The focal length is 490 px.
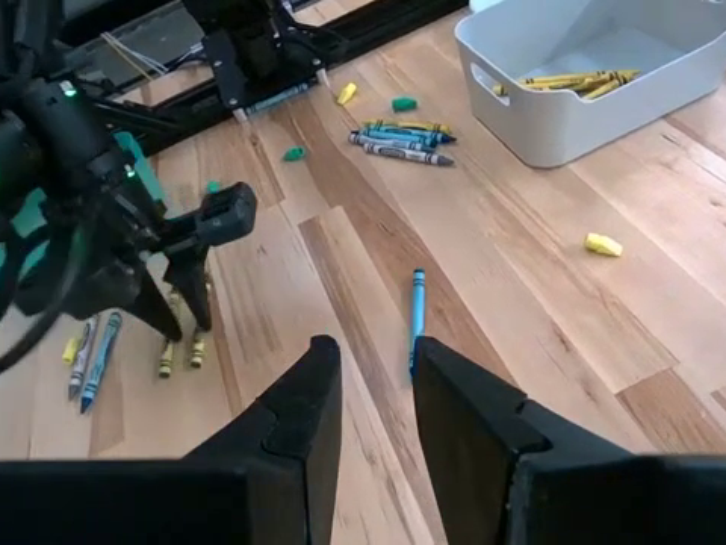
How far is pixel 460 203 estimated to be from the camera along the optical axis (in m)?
0.412

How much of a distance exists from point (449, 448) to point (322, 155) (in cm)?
44.3

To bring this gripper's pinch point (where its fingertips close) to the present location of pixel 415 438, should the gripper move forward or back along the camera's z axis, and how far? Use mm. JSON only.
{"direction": "forward", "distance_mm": 199}

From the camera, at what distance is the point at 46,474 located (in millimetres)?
33

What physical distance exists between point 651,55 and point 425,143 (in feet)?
0.711

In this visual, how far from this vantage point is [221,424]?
1.129ft

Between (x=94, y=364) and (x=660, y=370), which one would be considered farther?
(x=94, y=364)

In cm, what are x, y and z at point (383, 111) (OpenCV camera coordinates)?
(2.1, -16.8, 51.3)

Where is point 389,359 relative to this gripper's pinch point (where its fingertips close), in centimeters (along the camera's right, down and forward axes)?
(1.3, 4.2, 23.5)

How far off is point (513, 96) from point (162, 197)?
0.365 m

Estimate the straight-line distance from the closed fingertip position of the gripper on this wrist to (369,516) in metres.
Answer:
0.217

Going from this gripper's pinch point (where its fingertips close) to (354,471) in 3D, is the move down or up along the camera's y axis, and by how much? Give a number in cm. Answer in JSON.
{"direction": "down", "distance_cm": 10.5}

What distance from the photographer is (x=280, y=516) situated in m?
0.041

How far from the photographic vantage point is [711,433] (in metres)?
0.273

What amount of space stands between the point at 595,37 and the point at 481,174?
197 millimetres

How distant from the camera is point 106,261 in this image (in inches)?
10.65

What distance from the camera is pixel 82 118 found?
11.31 inches

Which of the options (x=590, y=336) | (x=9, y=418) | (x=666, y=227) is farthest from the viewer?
(x=9, y=418)

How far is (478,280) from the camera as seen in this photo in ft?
1.196

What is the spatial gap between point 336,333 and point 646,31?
0.401 m

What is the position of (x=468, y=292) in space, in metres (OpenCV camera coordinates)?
(0.076, 0.015, 0.361)

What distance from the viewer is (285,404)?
0.071 meters

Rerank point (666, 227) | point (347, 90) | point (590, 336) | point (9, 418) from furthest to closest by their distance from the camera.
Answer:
point (347, 90) → point (9, 418) → point (666, 227) → point (590, 336)

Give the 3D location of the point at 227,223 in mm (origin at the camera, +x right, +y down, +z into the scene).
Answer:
(-88, -32, 315)

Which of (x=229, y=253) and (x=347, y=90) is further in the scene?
(x=347, y=90)

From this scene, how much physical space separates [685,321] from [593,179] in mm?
133

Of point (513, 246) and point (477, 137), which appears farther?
point (477, 137)
